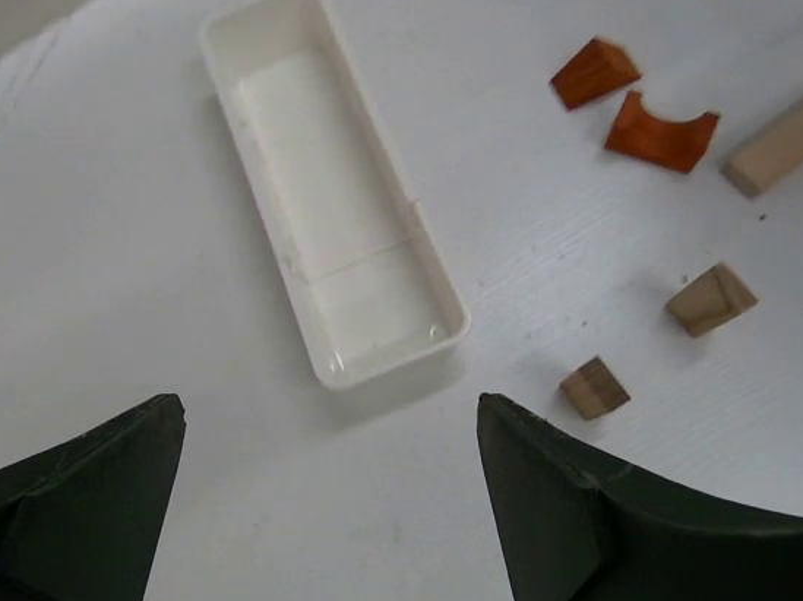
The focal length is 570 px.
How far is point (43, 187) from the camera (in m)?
0.476
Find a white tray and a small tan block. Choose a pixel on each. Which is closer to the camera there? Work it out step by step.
White tray: at (378, 306), depth ≈ 40.4 cm
Small tan block: at (718, 296), depth ≈ 31.3 cm
Comparison: 31.3 < 40.4
Answer: small tan block
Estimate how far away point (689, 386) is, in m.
0.359
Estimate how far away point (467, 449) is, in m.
0.375
